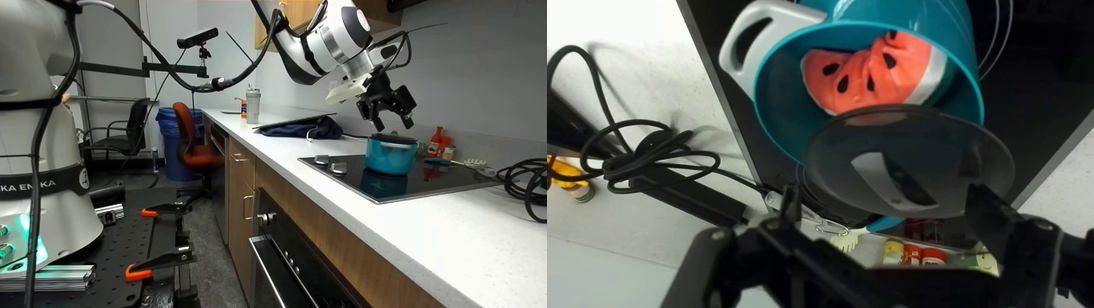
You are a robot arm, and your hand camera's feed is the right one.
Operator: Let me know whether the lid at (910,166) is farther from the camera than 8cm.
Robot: yes
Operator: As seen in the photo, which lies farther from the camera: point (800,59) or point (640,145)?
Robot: point (640,145)
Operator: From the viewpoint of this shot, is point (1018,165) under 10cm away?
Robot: no
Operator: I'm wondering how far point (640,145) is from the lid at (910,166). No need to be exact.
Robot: 32cm
